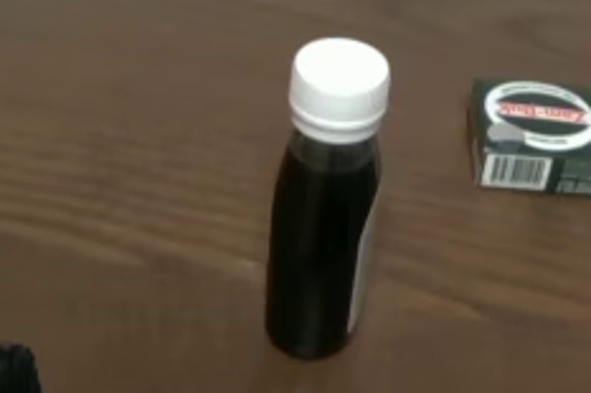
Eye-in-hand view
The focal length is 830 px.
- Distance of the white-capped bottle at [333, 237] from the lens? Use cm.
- 26.4 cm.
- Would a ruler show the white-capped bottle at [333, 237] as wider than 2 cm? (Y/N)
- Y.
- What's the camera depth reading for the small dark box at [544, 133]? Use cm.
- 38.6 cm.
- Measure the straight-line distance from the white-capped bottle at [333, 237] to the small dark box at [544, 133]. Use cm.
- 15.2 cm.
